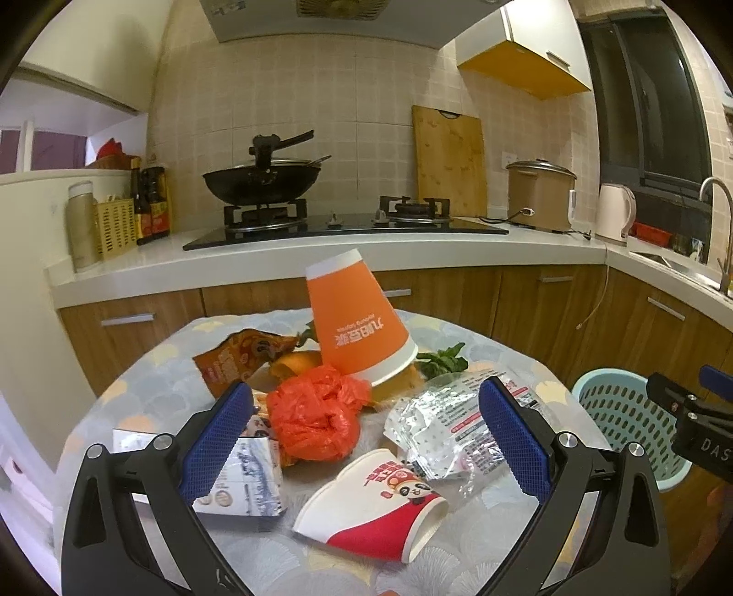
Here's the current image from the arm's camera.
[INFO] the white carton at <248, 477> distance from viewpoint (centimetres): 13.9
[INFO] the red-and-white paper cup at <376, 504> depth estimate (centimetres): 13.7
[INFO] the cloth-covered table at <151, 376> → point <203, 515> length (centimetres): 20.6
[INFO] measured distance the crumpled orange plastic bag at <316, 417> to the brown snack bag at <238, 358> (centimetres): 10.9
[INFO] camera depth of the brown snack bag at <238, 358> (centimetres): 24.8
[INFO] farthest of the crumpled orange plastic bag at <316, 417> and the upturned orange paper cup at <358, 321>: upturned orange paper cup
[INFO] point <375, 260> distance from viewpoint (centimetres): 46.6
